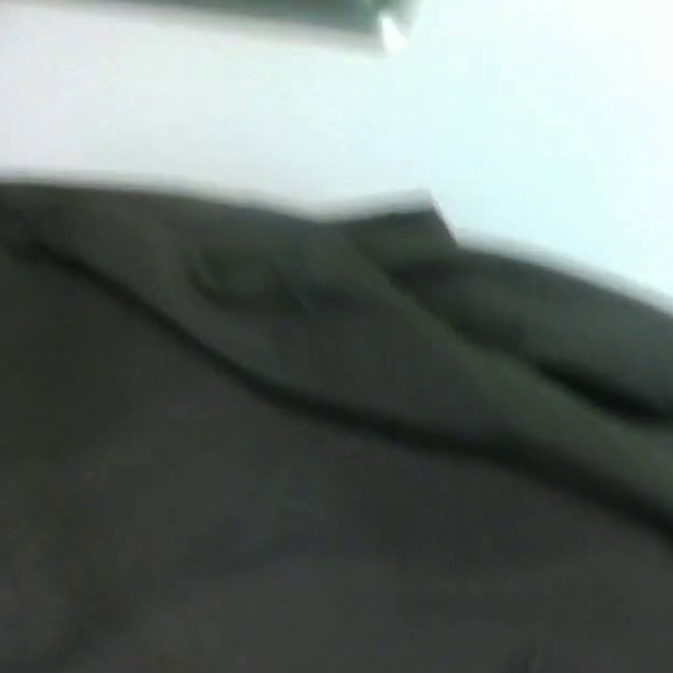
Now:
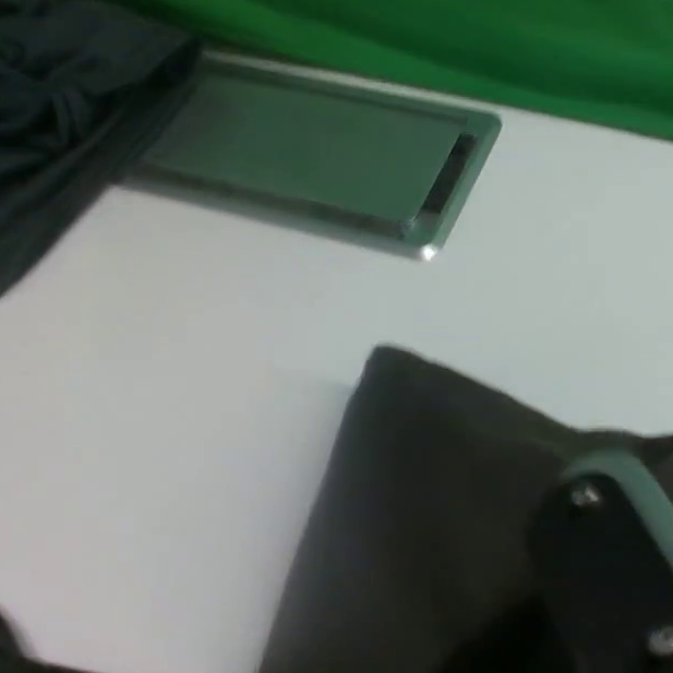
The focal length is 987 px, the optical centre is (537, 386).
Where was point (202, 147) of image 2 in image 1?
out of view
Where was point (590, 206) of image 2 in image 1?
out of view
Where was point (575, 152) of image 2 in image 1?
out of view
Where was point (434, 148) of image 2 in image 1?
out of view
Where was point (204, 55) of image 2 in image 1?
out of view
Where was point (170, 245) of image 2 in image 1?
[65, 75]
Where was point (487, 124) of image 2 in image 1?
out of view
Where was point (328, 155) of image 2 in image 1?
out of view
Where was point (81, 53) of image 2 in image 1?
out of view
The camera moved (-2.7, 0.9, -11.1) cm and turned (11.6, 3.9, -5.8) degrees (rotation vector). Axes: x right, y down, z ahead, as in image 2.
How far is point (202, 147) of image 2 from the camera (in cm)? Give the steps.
Same point in image 1: out of view, so can't triangulate
Depth by eye ≈ 62.6 cm
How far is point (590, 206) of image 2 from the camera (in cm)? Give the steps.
Same point in image 1: out of view, so can't triangulate
Depth by eye ≈ 56.1 cm
